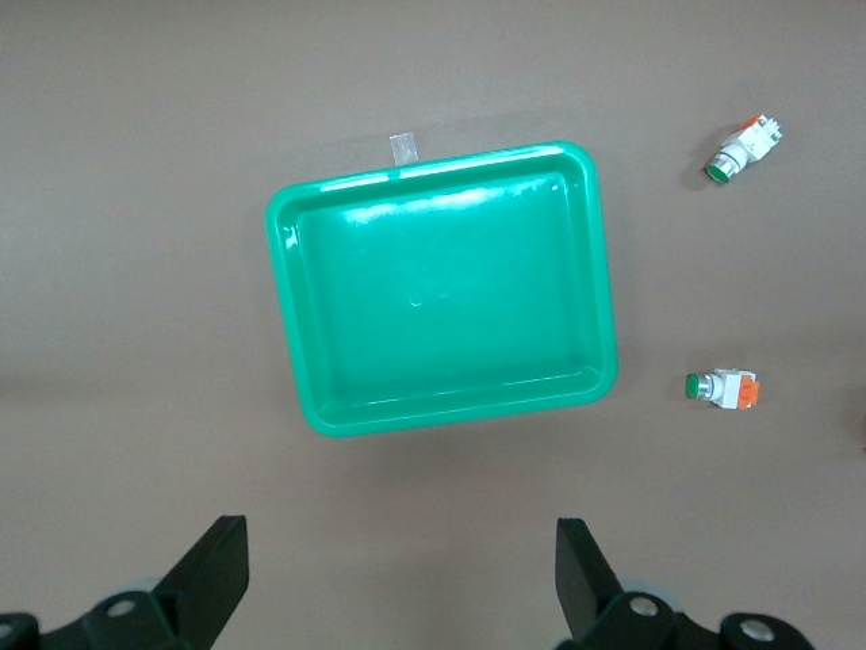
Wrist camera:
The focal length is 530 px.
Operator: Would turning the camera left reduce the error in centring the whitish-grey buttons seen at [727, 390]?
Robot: no
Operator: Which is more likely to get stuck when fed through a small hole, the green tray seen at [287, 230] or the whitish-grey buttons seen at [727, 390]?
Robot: the green tray
